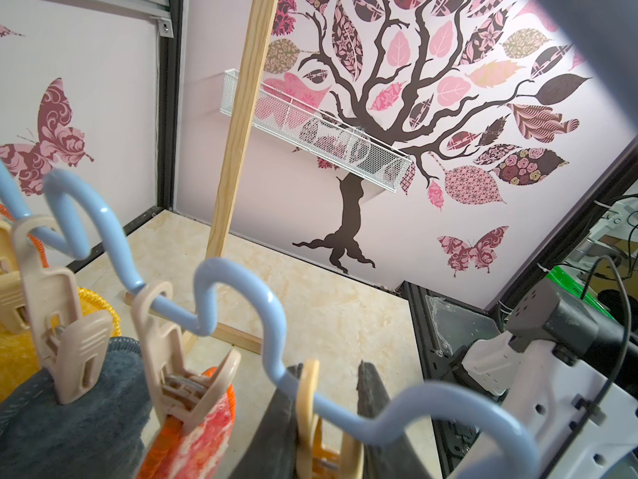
Input: Tell me the distance from the viewpoint to the point at (x=605, y=248). No need to be exact. Reply in plain English.
Output: Close to 67 centimeters.
Input: Work out whether the point at (x=371, y=48) or the point at (x=297, y=128) is the more distant one. Reply in plain English.
Output: My answer is the point at (x=297, y=128).
Input: Which is at less depth: the point at (x=425, y=289) or the point at (x=205, y=31)? Reply in plain English.
Output: The point at (x=205, y=31) is nearer.
Input: How far does the point at (x=489, y=97) lie from the point of view of this shot? No need to be exact. Reply in plain English.
Output: 56 centimeters or so.
Input: How far is the point at (x=613, y=168) from me, looking through this camera? No need to be exact. Reply in plain English.
Output: Estimated at 59 centimeters.
Input: What distance separates the point at (x=489, y=97) from the point at (x=371, y=48)? No need to be exact. Reply in plain English.
Output: My estimate is 27 centimeters.
Input: Give the 3D distance separating the point at (x=425, y=289) and the point at (x=205, y=31). No need to be exact. Reply in plain English.
Output: Looks like 85 centimeters.
